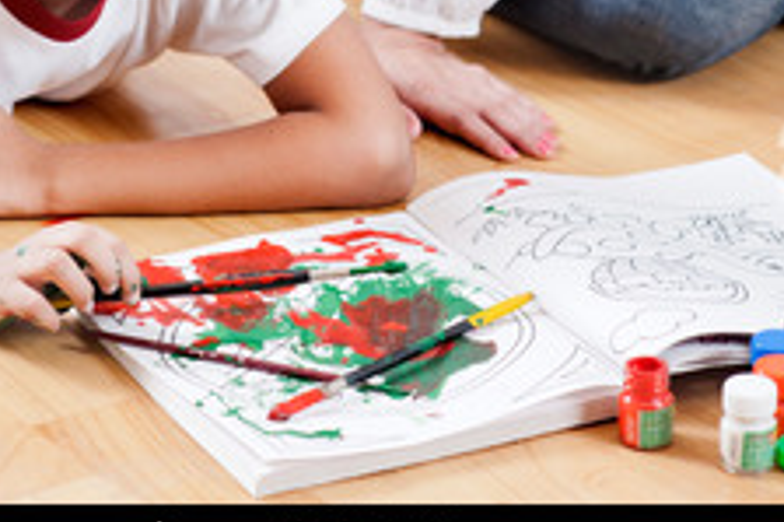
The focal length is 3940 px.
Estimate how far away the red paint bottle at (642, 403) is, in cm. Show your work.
Opposite edges: (646, 355), (645, 451)
Physical size parallel to the image plane ≈ 4.7 cm
Size in pixels = √((646 − 645)² + (451 − 355)²) = 96 px
Distance from the camera = focal length × physical size / size in pixels = 3940 × 4.7 / 96 = 192.9 cm
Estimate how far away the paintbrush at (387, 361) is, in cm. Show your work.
Opposite edges: (270, 419), (533, 297)
Physical size parallel to the image plane ≈ 14.2 cm
Size in pixels = √((533 − 270)² + (419 − 297)²) = 290 px
Distance from the camera = focal length × physical size / size in pixels = 3940 × 14.2 / 290 = 192.9 cm
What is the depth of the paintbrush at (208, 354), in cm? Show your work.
Opposite edges: (82, 332), (335, 381)
Physical size parallel to the image plane ≈ 12.7 cm
Size in pixels = √((335 − 82)² + (381 − 332)²) = 258 px
Distance from the camera = focal length × physical size / size in pixels = 3940 × 12.7 / 258 = 193.9 cm
